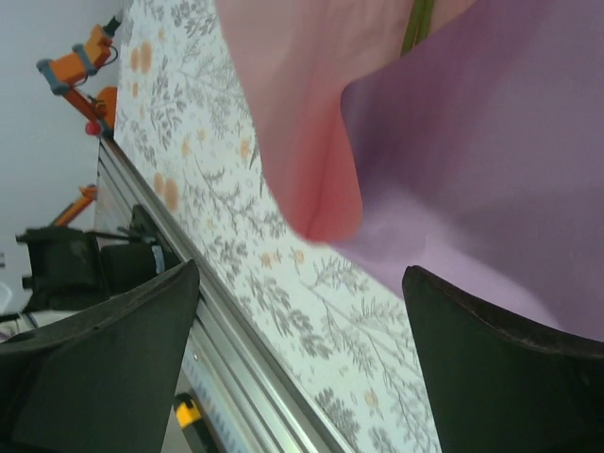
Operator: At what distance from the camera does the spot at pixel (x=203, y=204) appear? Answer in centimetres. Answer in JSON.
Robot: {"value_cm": 38.1}
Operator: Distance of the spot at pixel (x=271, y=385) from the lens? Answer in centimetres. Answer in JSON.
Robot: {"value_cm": 31.9}
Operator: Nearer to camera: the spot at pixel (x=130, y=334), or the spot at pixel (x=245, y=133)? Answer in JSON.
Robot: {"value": "spot at pixel (x=130, y=334)"}
